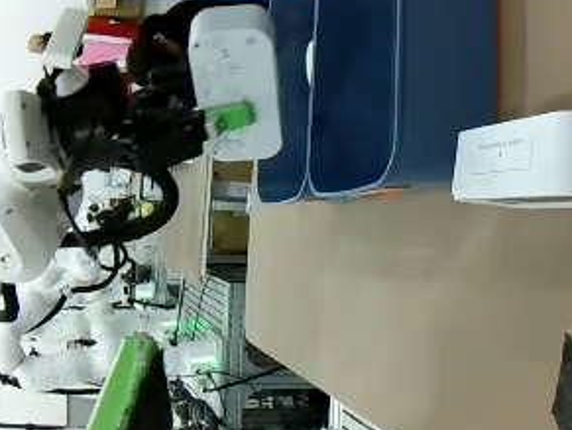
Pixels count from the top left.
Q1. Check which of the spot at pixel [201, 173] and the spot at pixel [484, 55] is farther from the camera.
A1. The spot at pixel [201, 173]

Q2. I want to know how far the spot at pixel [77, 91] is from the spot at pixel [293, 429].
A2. 2431 mm

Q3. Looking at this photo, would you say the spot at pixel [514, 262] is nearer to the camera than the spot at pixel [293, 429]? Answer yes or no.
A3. Yes

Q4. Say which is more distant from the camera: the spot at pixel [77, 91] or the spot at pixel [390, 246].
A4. The spot at pixel [390, 246]

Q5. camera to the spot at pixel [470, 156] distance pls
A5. 453 mm

